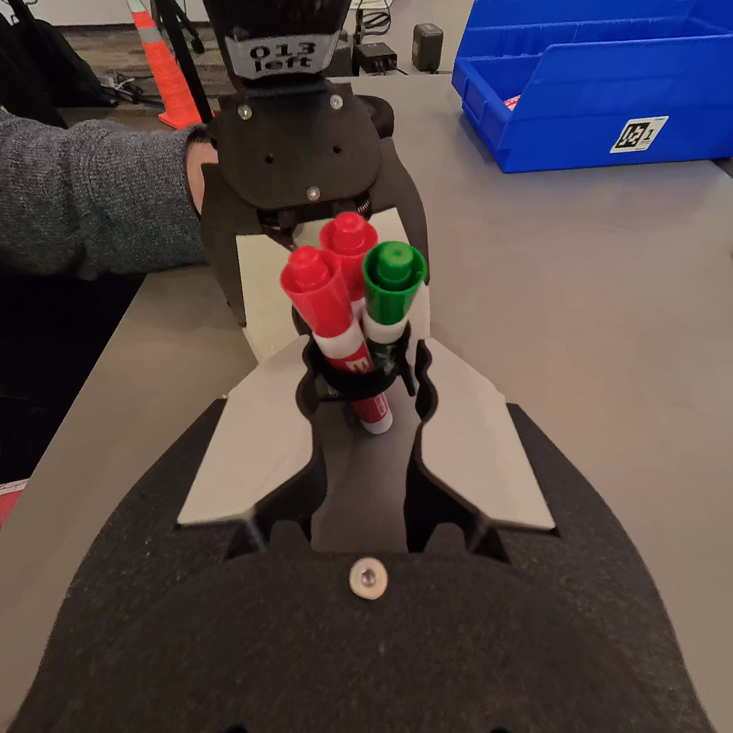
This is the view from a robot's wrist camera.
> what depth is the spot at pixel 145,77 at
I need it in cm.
The depth is 277.0cm.
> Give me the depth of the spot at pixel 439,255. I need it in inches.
It's 10.6in away.
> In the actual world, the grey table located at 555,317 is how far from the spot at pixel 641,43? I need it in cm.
roughly 23.9cm
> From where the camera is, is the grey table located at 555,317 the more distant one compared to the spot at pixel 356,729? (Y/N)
Y
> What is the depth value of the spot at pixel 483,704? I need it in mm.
38mm.
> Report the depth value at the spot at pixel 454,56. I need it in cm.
It's 71.7cm away.
